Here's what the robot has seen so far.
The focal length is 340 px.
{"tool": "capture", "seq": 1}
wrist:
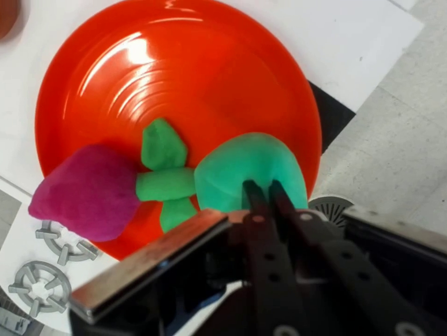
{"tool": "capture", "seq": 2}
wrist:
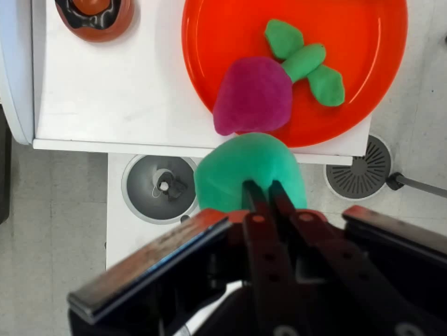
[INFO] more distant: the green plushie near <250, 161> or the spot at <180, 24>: spot at <180, 24>
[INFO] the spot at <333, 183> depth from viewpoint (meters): 1.20
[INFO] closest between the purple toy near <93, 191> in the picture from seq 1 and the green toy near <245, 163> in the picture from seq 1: green toy
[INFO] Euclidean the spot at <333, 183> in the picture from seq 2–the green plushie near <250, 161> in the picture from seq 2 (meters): 1.09
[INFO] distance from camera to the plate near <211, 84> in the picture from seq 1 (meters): 0.22
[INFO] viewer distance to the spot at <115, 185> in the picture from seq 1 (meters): 0.21
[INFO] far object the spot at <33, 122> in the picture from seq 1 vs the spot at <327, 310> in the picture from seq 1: spot at <33, 122> in the picture from seq 1
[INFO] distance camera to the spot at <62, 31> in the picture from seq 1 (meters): 0.22
